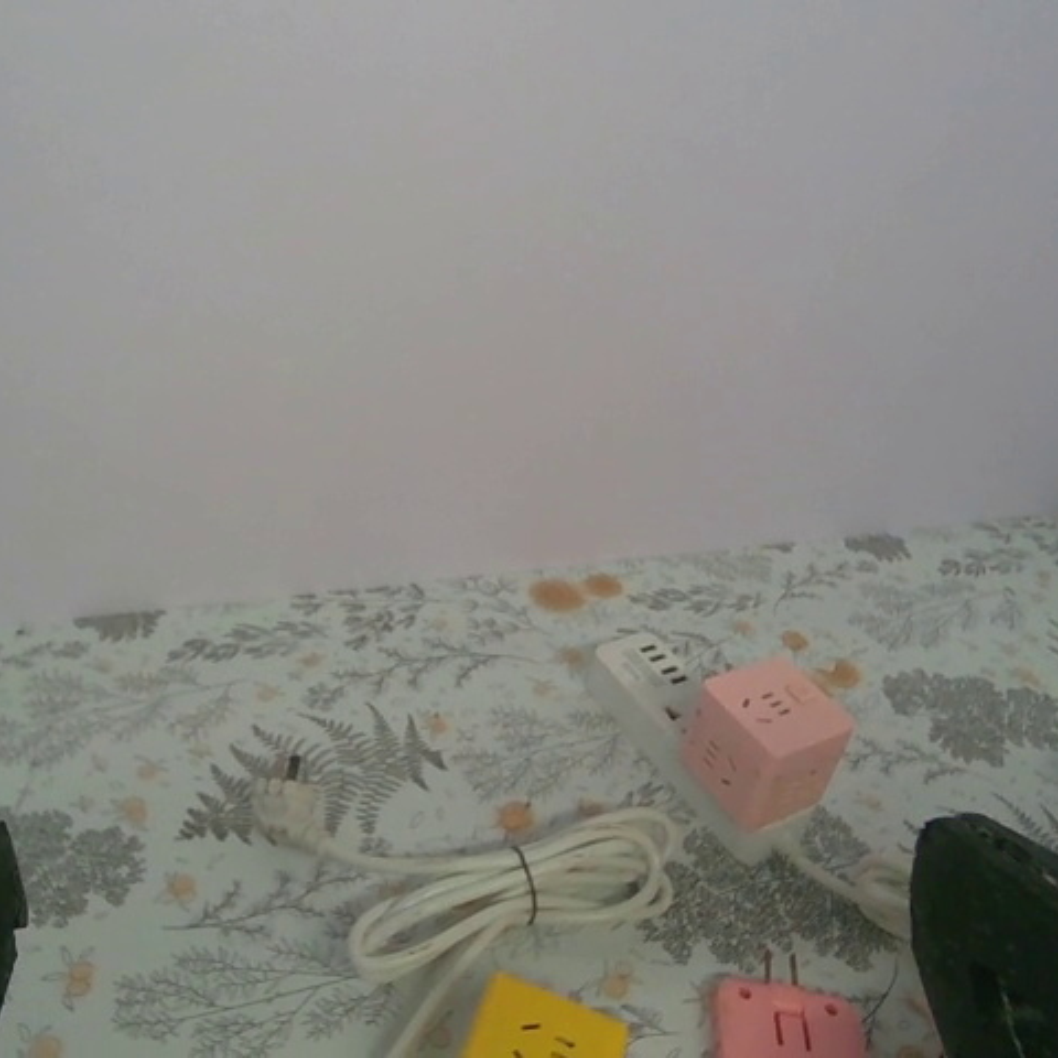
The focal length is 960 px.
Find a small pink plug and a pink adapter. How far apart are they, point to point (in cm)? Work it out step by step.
Small pink plug: pixel (776, 1019), depth ≈ 43.4 cm
Pink adapter: pixel (770, 732), depth ≈ 48.1 cm
Offset in the image plane ≈ 12.2 cm
Depth offset = 48.1 - 43.4 = 4.7 cm
Straight-line distance = √(offset in the image plane² + depth offset²) = √(12.2² + 4.7²) = 13.1 cm
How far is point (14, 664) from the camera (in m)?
0.600
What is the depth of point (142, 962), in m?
0.447
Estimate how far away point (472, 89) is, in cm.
51.3
